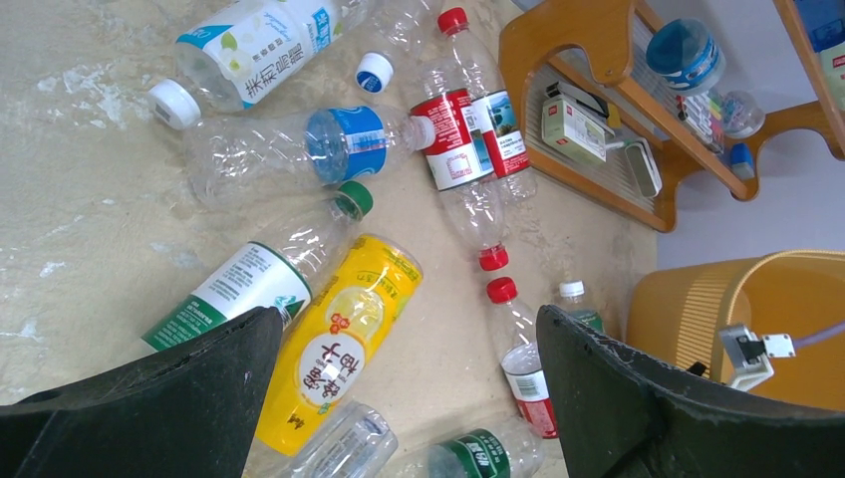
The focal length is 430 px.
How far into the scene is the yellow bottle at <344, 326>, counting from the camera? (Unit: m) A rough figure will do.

It's roughly 0.32 m from the lens.

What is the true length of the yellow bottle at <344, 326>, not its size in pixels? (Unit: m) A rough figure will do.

Somewhere around 0.17 m.

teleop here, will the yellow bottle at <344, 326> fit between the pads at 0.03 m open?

nope

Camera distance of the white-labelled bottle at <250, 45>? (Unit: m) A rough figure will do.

0.29 m from the camera.

